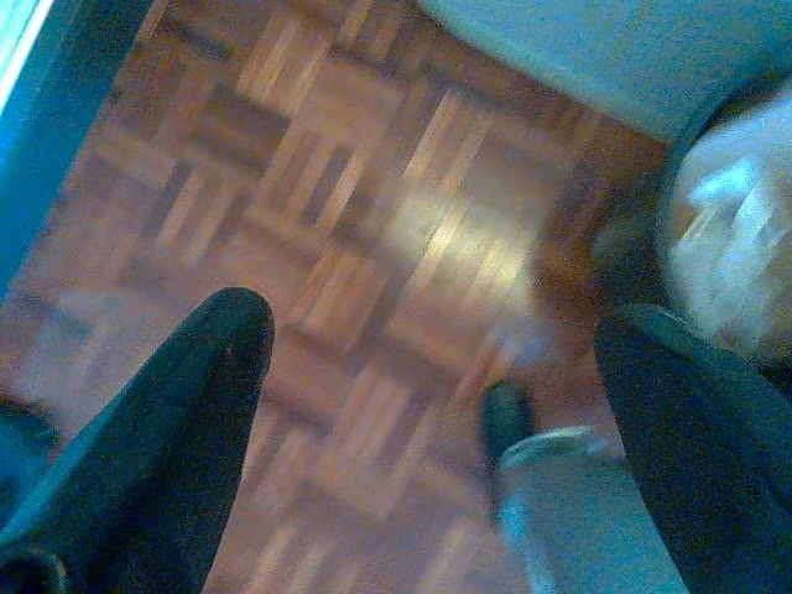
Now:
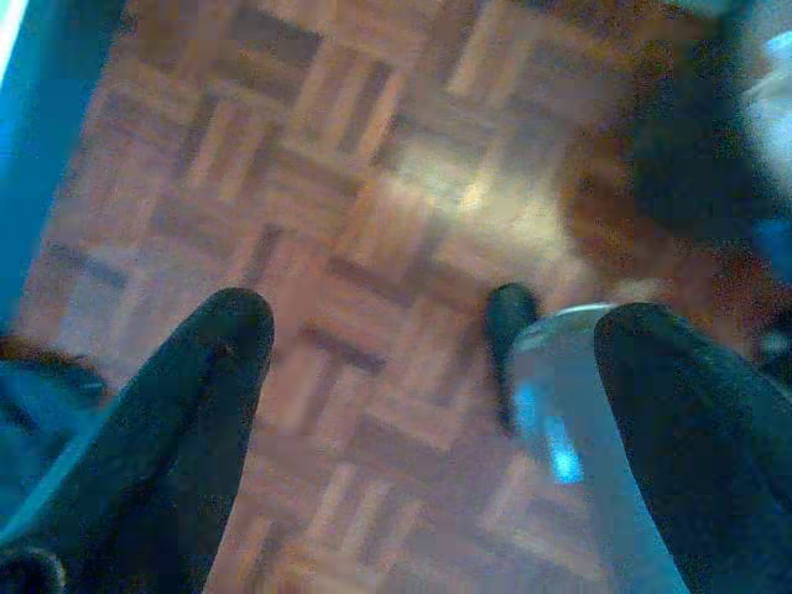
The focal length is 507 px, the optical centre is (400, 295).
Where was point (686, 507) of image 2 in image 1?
on the gripper
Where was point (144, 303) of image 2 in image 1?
[104, 355]
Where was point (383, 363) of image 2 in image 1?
[327, 427]
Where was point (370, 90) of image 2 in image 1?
[332, 170]
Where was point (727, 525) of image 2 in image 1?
on the gripper
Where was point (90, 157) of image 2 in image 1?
[67, 214]
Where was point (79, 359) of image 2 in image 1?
[36, 406]
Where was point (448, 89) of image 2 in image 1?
[405, 173]
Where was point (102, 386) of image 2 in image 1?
[56, 434]
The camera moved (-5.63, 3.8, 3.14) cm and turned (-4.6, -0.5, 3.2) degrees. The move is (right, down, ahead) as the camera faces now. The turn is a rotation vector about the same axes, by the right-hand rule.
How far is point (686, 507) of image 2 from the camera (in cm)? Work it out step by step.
Same point in image 1: it moves with the camera, so can't triangulate
Depth by eye ≈ 7.2 cm
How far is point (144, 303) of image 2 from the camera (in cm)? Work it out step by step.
Same point in image 1: (104, 355)
Lens distortion: small
With the camera's turn undone = (104, 355) rotated by (4.6, 0.5, -3.2) degrees = (115, 330)
Shift in x = 115 − 144 = -29 px
Pixels from centre = 115 − 400 = -285 px
Depth = (focal length × move right − pixels from centre × move ahead) / shift = (507 × (-5.63) − (-285) × 3.14) / (-29) = (-2854.41 − (-894.9)) / (-29) = -1959.51 / (-29) = 67.6 cm
